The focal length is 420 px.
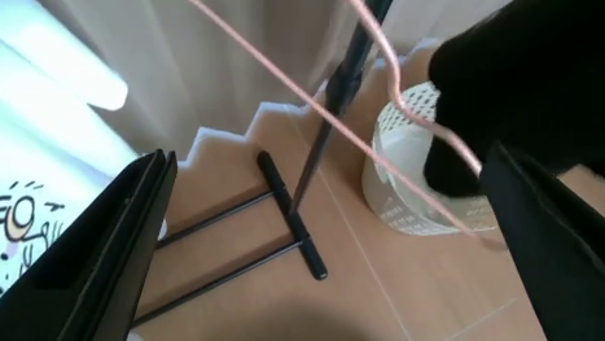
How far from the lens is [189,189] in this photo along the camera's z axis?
3.908ft

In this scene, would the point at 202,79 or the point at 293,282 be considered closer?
the point at 202,79

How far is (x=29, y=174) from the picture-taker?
0.437 metres

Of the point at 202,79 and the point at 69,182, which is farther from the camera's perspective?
the point at 202,79

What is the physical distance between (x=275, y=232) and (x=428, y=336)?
1.648 feet

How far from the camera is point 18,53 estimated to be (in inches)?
15.31

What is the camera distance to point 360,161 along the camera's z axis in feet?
4.174

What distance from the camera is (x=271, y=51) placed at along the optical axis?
3.127 ft

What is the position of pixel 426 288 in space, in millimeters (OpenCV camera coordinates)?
(354, 330, 1177)

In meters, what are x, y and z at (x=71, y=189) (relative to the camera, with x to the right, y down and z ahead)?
(-0.284, 0.024, 0.521)

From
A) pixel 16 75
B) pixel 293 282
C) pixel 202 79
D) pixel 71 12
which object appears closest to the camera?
pixel 16 75

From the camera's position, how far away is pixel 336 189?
1.238m

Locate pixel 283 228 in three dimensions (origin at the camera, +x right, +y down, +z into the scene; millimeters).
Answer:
(-47, 162, 1178)

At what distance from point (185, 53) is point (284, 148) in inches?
19.93

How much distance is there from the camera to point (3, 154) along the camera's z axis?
0.393 metres

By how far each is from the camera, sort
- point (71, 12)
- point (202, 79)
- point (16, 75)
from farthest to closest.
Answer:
point (202, 79) → point (71, 12) → point (16, 75)

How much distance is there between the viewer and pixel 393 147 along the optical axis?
1280mm

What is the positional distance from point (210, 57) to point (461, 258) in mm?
881

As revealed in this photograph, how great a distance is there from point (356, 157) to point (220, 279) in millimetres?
528

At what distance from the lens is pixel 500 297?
3.894 ft

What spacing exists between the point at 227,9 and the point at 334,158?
25.08 inches

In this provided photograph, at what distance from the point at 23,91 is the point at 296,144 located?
2.947 feet
